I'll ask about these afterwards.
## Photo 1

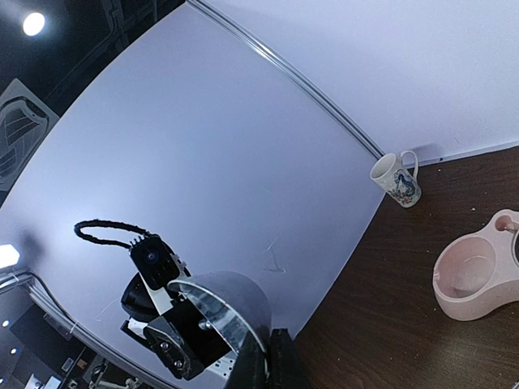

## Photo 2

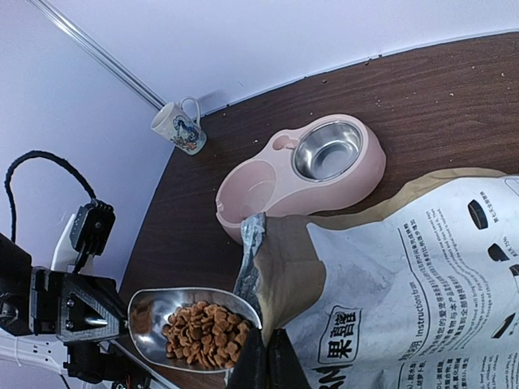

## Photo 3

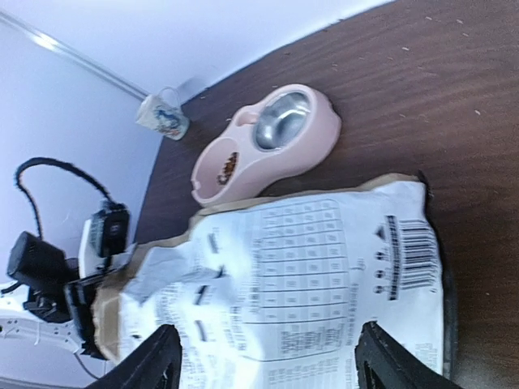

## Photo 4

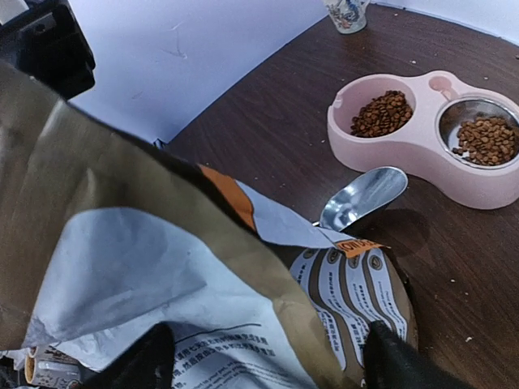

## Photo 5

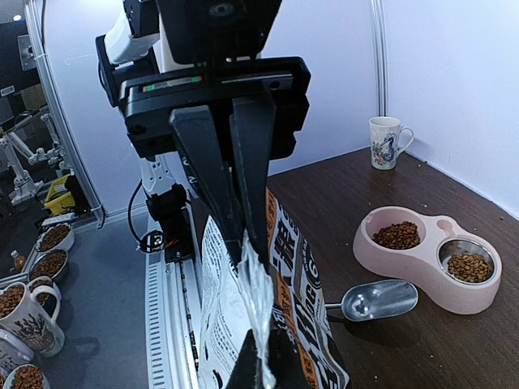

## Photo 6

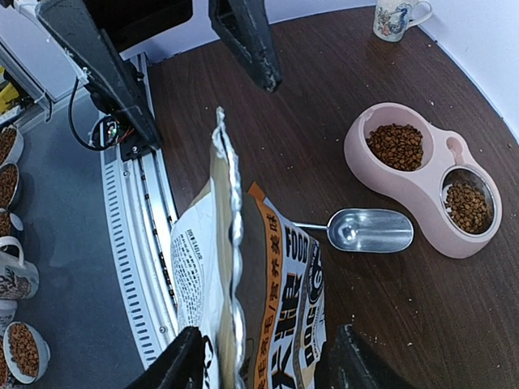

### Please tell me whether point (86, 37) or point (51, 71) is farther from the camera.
Point (51, 71)

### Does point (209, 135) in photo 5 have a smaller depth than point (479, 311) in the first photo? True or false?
True

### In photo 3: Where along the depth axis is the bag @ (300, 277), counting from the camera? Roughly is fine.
~18 cm

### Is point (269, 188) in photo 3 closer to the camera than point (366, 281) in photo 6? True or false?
False

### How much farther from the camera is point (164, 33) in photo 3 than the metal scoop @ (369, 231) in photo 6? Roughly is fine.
28 cm

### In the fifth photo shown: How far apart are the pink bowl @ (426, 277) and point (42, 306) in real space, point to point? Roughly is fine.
~72 cm

